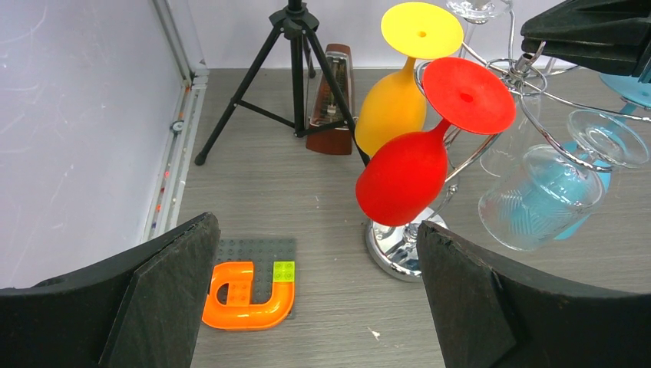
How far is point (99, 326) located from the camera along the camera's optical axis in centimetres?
6.9

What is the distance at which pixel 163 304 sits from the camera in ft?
0.318

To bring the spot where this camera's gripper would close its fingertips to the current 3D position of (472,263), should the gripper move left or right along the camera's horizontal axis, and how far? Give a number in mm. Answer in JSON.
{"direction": "right", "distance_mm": 45}

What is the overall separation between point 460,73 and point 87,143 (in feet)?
1.581

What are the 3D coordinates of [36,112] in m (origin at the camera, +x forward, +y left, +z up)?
(0.372, 0.328, 0.082)

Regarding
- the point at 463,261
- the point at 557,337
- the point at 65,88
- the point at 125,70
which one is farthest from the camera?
the point at 125,70

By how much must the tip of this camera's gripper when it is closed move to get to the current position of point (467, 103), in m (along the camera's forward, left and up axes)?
(0.095, -0.108, 0.078)

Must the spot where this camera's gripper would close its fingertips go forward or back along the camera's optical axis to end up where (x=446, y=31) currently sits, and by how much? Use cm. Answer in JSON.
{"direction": "forward", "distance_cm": 15.5}

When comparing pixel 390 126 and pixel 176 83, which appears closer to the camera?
pixel 390 126

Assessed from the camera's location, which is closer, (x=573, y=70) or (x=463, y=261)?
(x=463, y=261)

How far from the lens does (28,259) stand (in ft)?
1.183

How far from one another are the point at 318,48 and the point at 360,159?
250 millimetres

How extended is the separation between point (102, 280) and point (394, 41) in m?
0.303

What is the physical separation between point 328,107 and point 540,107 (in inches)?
20.39

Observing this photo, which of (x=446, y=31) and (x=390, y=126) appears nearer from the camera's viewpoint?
(x=446, y=31)

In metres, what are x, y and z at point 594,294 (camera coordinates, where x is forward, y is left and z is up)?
(0.066, -0.054, -0.022)

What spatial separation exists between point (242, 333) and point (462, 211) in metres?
0.425

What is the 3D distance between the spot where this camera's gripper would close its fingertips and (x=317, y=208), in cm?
44.8

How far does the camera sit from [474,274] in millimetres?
93

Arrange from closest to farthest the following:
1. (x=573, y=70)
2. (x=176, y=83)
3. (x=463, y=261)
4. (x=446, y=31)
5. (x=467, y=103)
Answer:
(x=463, y=261) → (x=467, y=103) → (x=446, y=31) → (x=176, y=83) → (x=573, y=70)

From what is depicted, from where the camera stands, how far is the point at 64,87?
0.416 m

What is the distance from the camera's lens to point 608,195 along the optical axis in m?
0.633

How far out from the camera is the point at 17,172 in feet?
1.141

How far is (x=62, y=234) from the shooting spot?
412 mm

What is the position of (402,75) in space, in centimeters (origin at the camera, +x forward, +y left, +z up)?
(36.5, -8.5, 12.1)

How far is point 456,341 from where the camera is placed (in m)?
0.105

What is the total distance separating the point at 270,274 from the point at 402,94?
0.330 m
